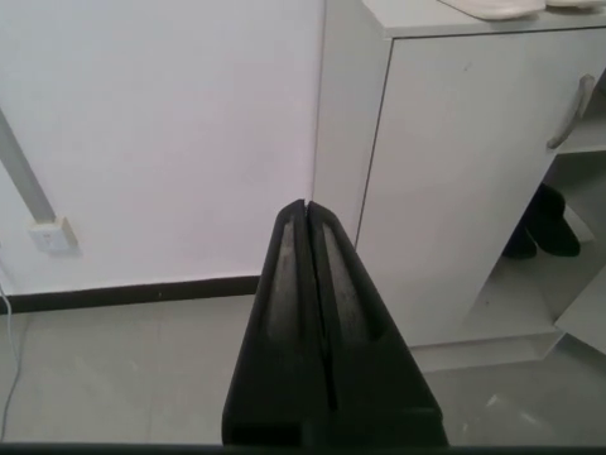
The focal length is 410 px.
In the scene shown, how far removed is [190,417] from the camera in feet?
3.000

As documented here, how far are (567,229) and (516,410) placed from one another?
46.4 cm

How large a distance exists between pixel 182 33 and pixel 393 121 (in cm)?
41.3

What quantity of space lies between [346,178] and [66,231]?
2.120 feet

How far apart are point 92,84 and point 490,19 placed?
0.629m

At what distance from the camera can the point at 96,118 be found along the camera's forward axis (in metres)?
0.744

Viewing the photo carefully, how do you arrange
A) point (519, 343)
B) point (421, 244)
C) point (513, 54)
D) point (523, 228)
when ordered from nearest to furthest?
1. point (513, 54)
2. point (421, 244)
3. point (523, 228)
4. point (519, 343)

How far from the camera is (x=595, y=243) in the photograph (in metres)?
0.852

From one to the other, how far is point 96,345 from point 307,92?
800 millimetres

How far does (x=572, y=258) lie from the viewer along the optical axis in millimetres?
907

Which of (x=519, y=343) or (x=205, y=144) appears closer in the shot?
(x=205, y=144)

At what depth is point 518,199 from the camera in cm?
65.0

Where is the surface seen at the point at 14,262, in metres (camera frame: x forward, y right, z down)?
(0.929, -0.698, 0.084)

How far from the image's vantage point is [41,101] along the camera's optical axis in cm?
70.5

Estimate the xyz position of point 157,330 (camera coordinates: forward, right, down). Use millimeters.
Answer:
(1042, -385, 269)

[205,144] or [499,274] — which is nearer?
[205,144]

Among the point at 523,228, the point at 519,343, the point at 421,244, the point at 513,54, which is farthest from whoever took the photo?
the point at 519,343

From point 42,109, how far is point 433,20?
0.673m

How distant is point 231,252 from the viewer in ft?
3.393

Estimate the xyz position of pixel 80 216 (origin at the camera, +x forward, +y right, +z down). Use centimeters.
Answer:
(87.9, -50.1, -2.4)

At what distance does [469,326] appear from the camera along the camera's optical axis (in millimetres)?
985

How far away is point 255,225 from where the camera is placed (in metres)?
0.989

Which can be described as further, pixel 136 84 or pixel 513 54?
pixel 136 84
